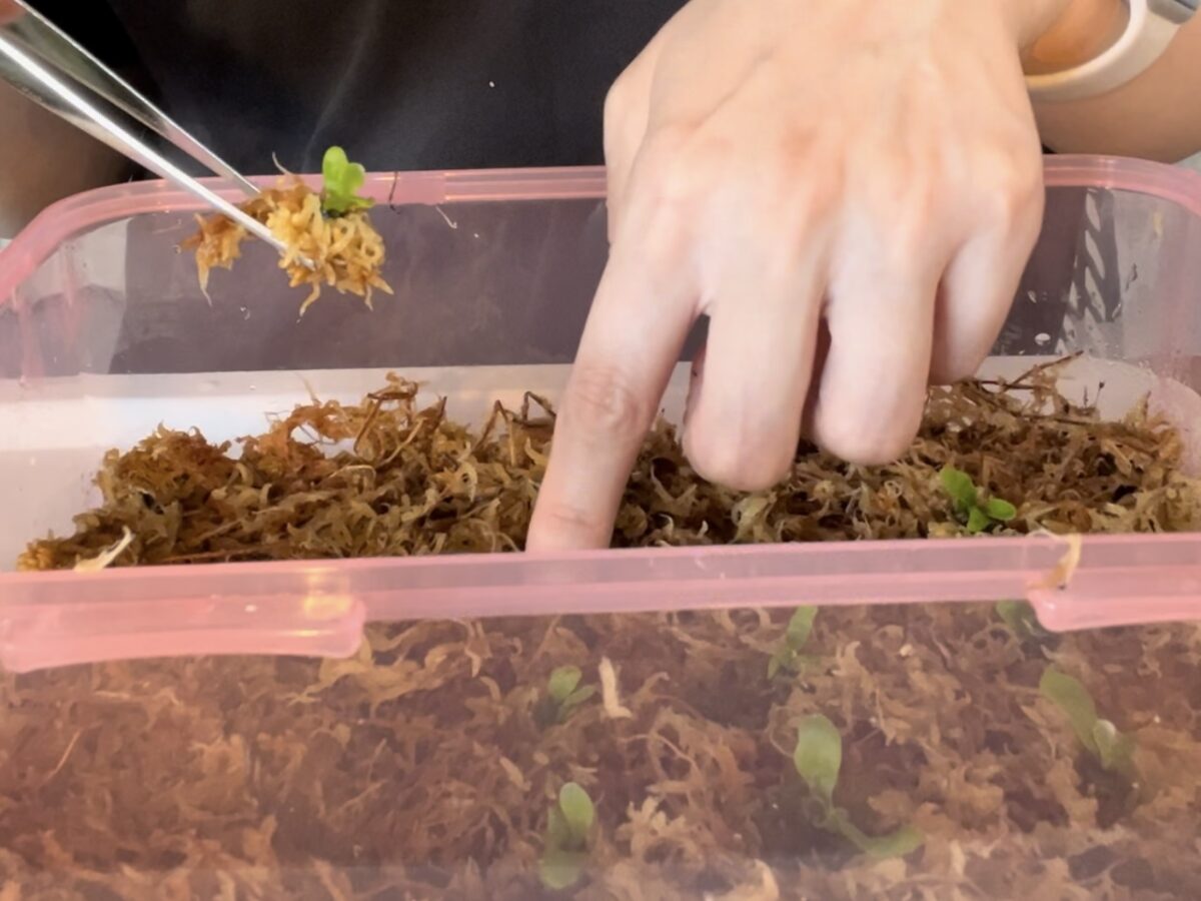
distance the brown dried moss seen at (302, 239) to the point at (643, 530): 8.0 cm
estimated depth of the brown dried moss seen at (302, 239): 30.6 cm
less depth (the point at (776, 69) vs the point at (487, 297)): the point at (776, 69)
